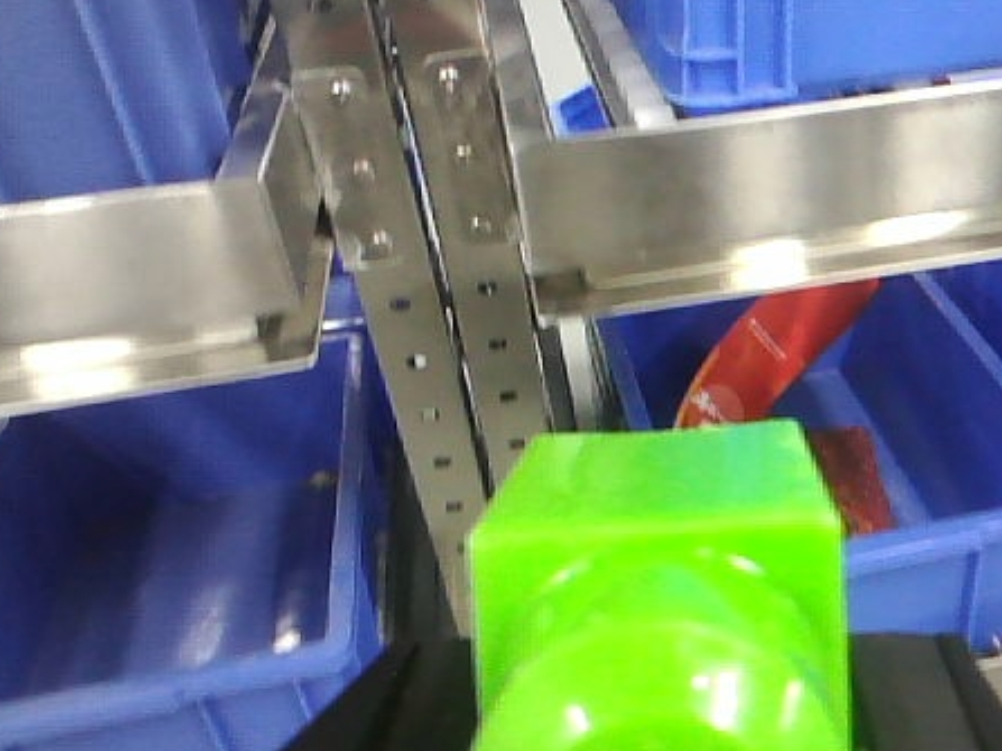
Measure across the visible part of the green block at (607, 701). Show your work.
True size ≈ 3.1 cm
Endpoints: (476, 701), (850, 701)
Size in the image = 850 − 476 = 374 px
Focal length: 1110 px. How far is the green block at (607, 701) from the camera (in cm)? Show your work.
Depth = focal length × true size / size in the image = 1110 × 3.1 / 374 = 9.2 cm
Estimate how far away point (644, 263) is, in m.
0.635
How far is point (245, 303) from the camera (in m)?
0.574
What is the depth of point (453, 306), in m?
0.696
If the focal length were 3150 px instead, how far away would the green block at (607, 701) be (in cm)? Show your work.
Depth = focal length × true size / size in the image = 3150 × 3.1 / 374 = 26.1 cm
